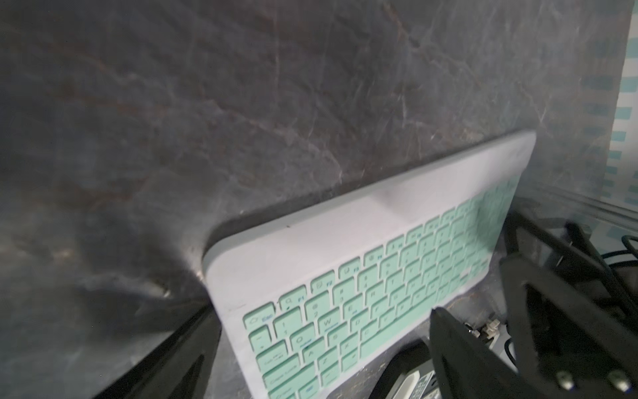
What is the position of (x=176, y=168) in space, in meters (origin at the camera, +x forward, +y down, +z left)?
(0.070, -0.008, 0.045)

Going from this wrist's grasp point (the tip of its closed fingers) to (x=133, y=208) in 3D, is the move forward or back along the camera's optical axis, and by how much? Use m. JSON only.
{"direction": "back", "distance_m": 0.027}

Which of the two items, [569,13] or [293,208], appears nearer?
[293,208]

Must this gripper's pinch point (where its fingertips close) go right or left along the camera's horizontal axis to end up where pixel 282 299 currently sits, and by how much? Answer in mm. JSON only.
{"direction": "left", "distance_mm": 19}

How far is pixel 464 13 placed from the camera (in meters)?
0.102

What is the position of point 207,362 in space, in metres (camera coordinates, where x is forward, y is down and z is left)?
(0.092, 0.065, 0.047)

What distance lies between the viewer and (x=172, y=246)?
0.256ft

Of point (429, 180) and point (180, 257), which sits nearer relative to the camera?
point (180, 257)

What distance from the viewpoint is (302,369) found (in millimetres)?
134

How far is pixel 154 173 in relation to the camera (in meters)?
0.067

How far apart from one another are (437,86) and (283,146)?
0.084 metres

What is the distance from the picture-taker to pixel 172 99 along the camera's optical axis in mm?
63

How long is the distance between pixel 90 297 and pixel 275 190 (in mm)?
67

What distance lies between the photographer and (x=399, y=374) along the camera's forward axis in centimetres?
20.8

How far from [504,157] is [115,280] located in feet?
0.761

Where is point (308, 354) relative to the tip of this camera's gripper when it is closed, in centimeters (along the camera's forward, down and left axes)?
(3.6, 3.8, 0.8)

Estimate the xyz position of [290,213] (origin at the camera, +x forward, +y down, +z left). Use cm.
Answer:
(9.7, 0.8, 1.3)

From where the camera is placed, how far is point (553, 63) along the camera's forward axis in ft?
0.528

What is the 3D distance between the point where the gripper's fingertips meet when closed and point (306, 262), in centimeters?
2.4

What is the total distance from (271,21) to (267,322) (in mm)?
114

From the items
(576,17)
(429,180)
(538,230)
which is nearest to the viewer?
(429,180)

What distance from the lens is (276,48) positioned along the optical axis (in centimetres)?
7.1

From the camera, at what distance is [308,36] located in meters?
0.075

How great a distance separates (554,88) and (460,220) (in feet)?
0.416

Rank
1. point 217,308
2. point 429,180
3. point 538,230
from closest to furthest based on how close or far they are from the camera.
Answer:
point 217,308 → point 429,180 → point 538,230

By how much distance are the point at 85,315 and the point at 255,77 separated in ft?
0.297

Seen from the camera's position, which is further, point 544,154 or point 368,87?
point 544,154
